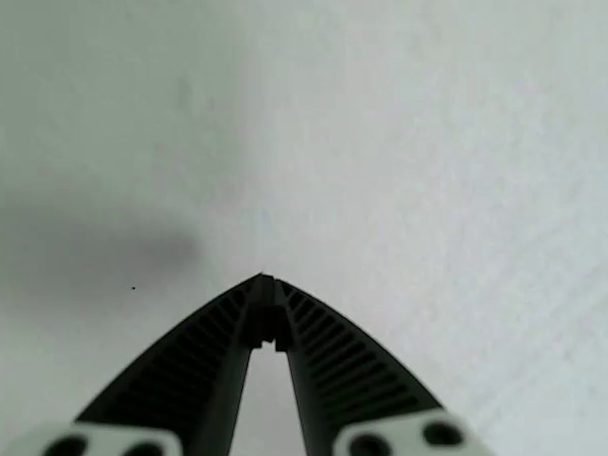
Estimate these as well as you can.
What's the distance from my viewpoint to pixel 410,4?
It's roughly 117 millimeters from the lens.
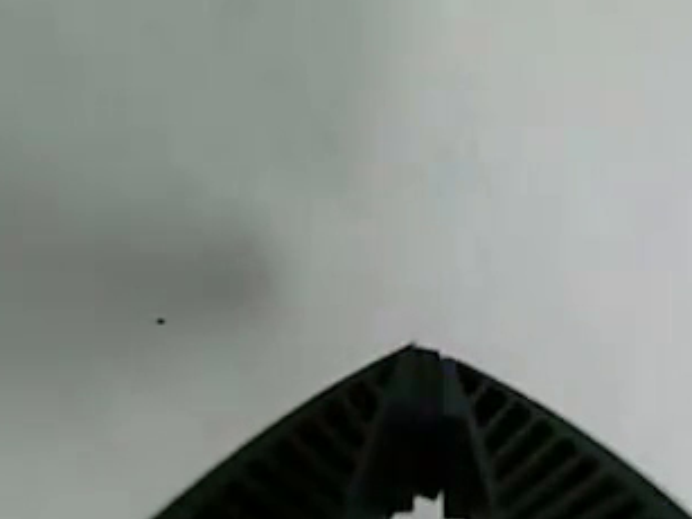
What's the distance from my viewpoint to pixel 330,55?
It's roughly 131 millimeters from the lens.
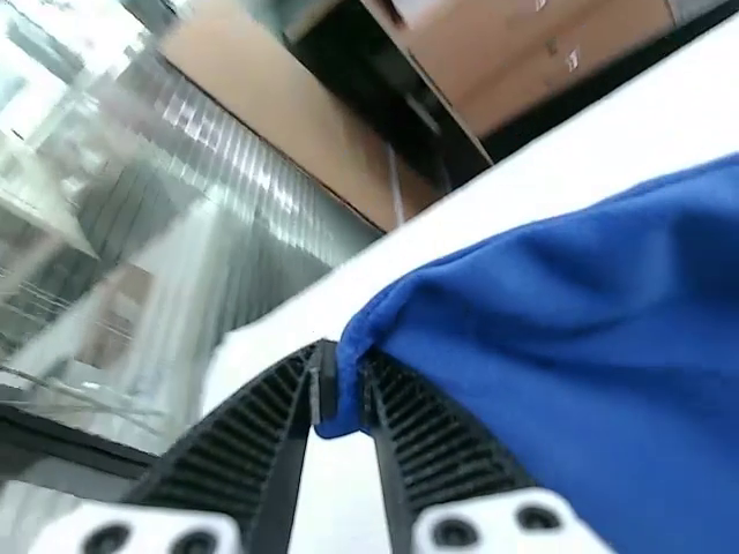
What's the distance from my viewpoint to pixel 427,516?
It's roughly 74 millimeters from the lens.
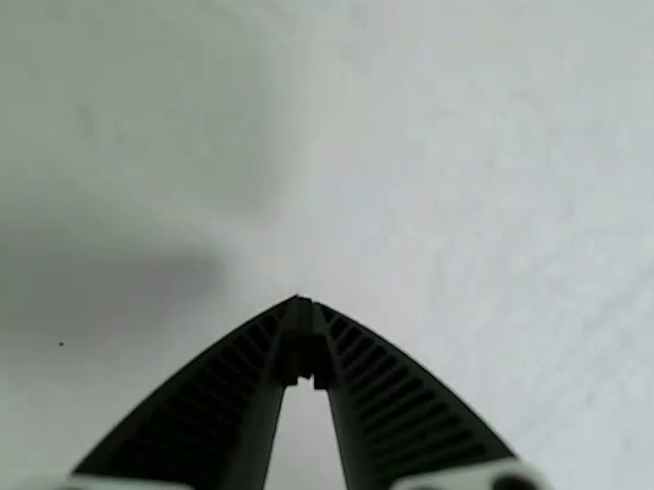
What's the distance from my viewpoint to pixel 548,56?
It's roughly 123 millimeters from the lens.
